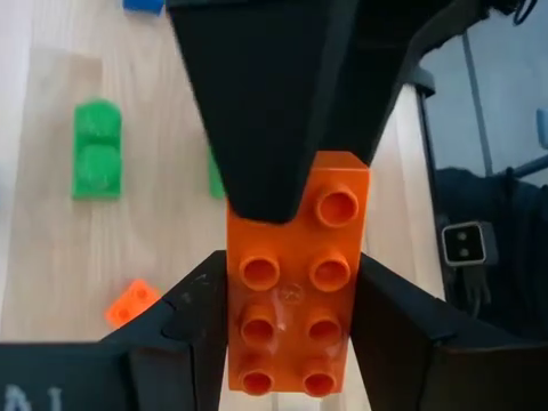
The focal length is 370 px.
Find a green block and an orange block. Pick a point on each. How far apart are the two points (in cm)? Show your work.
Green block: at (96, 146), depth ≈ 23.3 cm
Orange block: at (139, 297), depth ≈ 23.8 cm
Difference across the image ≈ 10.0 cm
Depth difference = 23.8 - 23.3 = 0.5 cm
Straight-line distance = √(difference across the image² + depth difference²) = √(10.0² + 0.5²) = 10.0 cm
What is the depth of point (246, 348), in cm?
9.1
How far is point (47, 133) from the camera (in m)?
0.252
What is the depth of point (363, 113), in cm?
11.0
